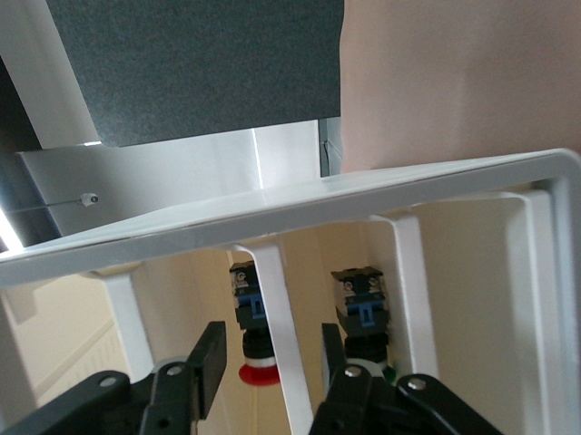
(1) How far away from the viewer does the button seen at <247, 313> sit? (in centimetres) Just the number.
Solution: 22.3
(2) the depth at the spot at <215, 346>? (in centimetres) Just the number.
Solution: 14.5
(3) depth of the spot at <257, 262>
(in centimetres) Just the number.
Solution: 16.1
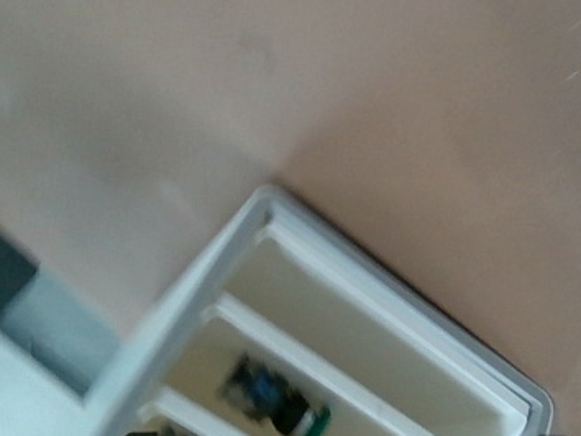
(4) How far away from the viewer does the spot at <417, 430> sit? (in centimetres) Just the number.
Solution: 42.3
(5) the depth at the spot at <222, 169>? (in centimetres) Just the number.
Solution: 47.2
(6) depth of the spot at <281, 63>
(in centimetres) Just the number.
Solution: 36.6
